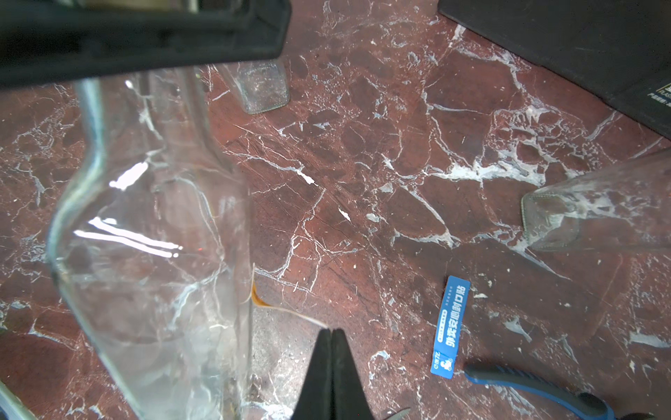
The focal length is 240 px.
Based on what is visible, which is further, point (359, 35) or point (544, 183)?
point (359, 35)

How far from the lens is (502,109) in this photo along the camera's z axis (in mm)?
252

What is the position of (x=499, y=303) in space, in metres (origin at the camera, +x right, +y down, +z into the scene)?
(0.157, 0.083, 0.217)

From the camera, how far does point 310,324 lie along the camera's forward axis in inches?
8.55

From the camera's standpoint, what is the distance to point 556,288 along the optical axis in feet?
0.71

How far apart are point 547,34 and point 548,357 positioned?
28.0 cm

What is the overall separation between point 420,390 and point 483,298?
3.76 inches

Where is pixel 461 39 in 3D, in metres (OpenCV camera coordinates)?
(0.151, -0.178, 0.269)

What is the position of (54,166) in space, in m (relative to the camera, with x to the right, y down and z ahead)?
(-0.293, -0.040, 0.251)

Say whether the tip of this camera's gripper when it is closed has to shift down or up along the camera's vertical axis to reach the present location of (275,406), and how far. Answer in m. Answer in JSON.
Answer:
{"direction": "down", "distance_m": 0.111}

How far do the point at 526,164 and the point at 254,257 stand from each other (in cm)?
28.7

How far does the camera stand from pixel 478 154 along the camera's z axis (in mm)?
243

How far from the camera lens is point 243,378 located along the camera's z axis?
0.21m

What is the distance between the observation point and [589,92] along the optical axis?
25.3cm

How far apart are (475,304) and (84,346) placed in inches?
14.36

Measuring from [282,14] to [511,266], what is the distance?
26.3 centimetres

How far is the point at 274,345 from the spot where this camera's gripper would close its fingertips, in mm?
146

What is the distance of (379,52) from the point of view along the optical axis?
0.27 meters

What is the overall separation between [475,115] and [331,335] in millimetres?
263

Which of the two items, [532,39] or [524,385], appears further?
[532,39]

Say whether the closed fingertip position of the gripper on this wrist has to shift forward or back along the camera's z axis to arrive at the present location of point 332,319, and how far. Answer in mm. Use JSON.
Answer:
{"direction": "forward", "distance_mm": 123}

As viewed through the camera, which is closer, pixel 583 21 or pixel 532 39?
pixel 583 21

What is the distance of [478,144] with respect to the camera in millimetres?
246

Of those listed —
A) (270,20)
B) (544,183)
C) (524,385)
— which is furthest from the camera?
(544,183)

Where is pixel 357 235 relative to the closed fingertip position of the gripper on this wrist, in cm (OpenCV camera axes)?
(2.7, -2.5, 13.6)

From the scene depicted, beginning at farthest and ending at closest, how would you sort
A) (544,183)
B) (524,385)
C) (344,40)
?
(344,40)
(544,183)
(524,385)

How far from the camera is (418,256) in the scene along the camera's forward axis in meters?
0.23
